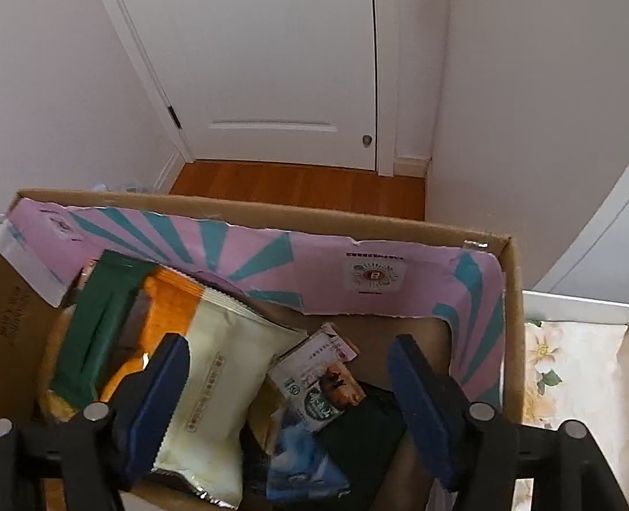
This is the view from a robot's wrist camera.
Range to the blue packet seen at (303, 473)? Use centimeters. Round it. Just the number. 16
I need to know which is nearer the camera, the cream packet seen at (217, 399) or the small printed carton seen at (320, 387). cream packet
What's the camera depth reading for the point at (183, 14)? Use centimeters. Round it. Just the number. 80
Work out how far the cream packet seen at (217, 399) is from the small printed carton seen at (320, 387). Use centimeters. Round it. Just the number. 6
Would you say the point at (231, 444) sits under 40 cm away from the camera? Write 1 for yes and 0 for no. 1
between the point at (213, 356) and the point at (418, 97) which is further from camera point at (418, 97)
